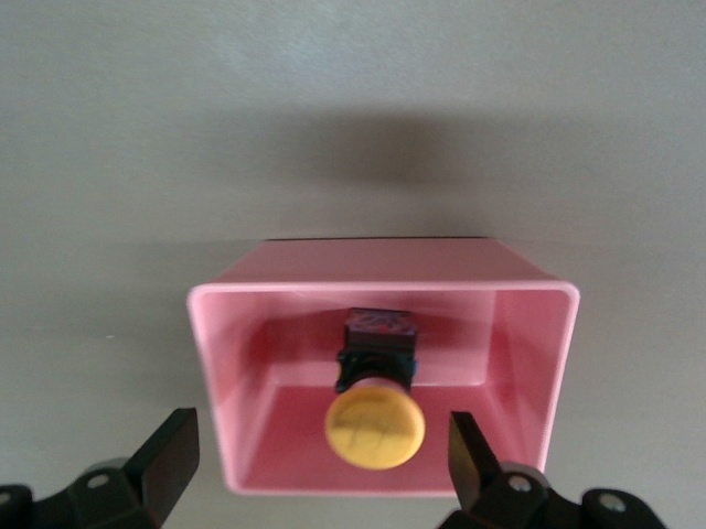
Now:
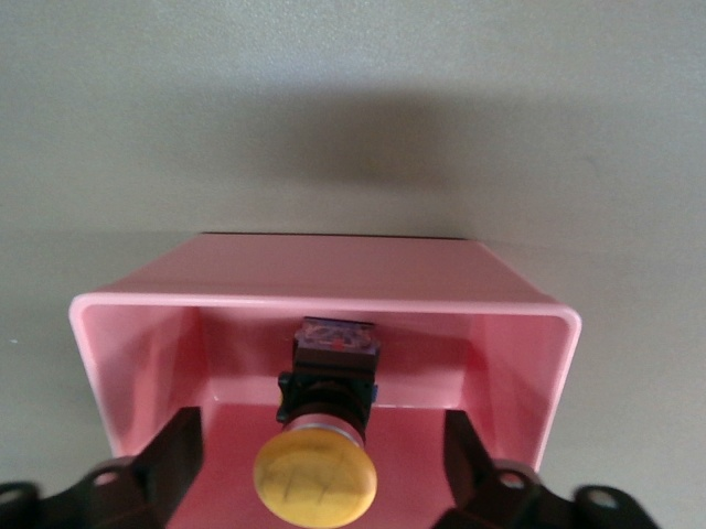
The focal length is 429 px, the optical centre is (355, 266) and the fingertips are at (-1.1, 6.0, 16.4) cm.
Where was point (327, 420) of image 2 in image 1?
[381, 381]
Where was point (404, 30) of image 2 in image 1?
[429, 72]
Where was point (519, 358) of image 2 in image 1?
[532, 331]
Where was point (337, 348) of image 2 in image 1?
[381, 331]
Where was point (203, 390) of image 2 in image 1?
[267, 374]
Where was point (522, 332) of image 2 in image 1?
[534, 308]
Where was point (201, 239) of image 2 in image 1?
[268, 245]
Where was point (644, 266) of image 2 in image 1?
[640, 255]
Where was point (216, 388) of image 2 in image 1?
[276, 373]
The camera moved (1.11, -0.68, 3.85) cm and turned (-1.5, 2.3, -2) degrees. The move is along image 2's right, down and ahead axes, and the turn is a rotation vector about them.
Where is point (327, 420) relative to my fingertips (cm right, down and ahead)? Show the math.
Match in image 1: (381, 381)
Lens distortion: small
Corrected for the turn = (381, 381) rotated by (1.5, -2.3, 2) degrees = (360, 369)
Parallax in y = 369 - 420 = -51 px
Pixels from centre = 369 - 266 = 103 px
Depth = (focal length · move down - pixels from centre · move ahead) / parallax = (429 · (-0.68) - 103 · 3.85) / (-51) = (-291.72 - 396.55) / (-51) = -688.27 / (-51) = 13.5 cm
Right of the camera = (x - centre x) · depth / focal length = (327 - 355) · 13.5 / 429 = -0.9 cm
Down from the camera = (y - centre y) · depth / focal length = (420 - 266) · 13.5 / 429 = 4.8 cm
Offset = (right, down, depth) - fingertips = (-0.9, 4.8, 13.5) - (-1.1, 6.0, 16.4) = (0.2, -1.2, -2.9) cm
Would closing now pinch that exact spot? maybe
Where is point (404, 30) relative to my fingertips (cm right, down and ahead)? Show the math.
Match in image 1: (429, 72)
Lens distortion: small
Corrected for the turn = (429, 72) rotated by (1.5, -2.3, 2) degrees = (419, 62)
Parallax in y = 62 - 30 = 32 px
Pixels from centre = 62 - 266 = -204 px
Depth = (focal length · move down - pixels from centre · move ahead) / parallax = (429 · (-0.68) - (-204) · 3.85) / 32 = (-291.72 - (-785.4)) / 32 = 493.68 / 32 = 15.4 cm
Right of the camera = (x - centre x) · depth / focal length = (404 - 355) · 15.4 / 429 = 1.8 cm
Down from the camera = (y - centre y) · depth / focal length = (30 - 266) · 15.4 / 429 = -8.5 cm
Offset = (right, down, depth) - fingertips = (1.8, -8.5, 15.4) - (-1.1, 6.0, 16.4) = (2.9, -14.5, -1.0) cm
Would closing now pinch that exact spot? no
